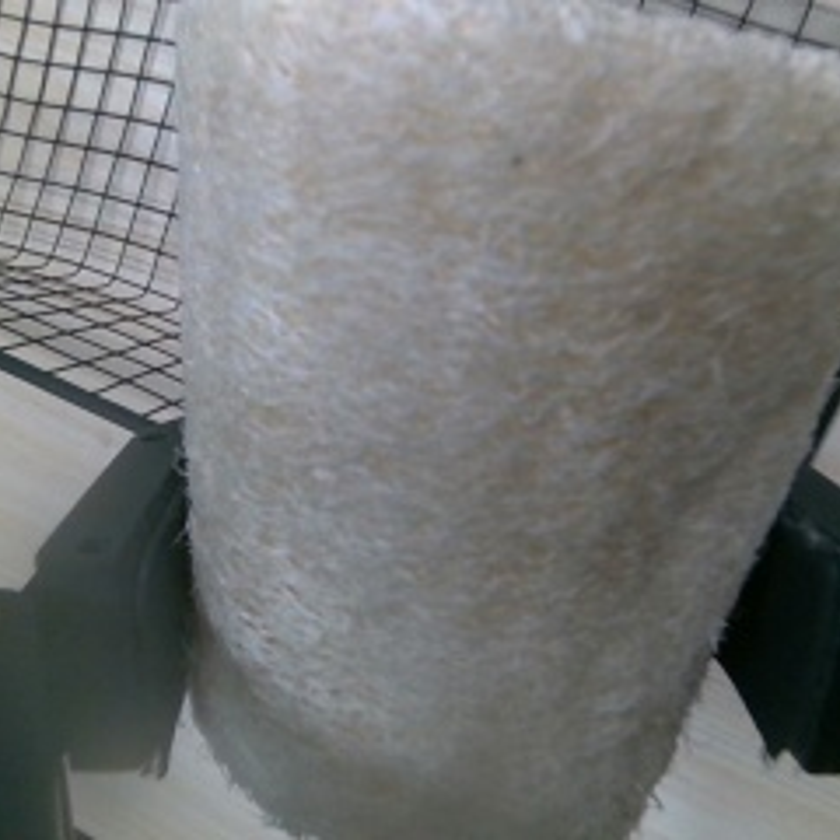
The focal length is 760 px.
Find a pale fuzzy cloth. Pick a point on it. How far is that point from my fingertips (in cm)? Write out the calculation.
Where the fingertips would meet: at (433, 463), depth ~ 11.2 cm
Pale fuzzy cloth: at (547, 204), depth ~ 3.9 cm
Forward = object depth - fingertip depth = 3.9 - 11.2 = -7.3 cm
Right of the fingertips ~ 0.0 cm
Down from the fingertips ~ -1.8 cm
Distance = sqrt(forward**2 + right**2 + down**2) = sqrt((-7.3)**2 + 0.0**2 + (-1.8)**2) = 7.5 cm
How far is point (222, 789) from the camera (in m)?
0.27
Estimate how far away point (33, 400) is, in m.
0.27
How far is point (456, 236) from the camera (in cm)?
4.1
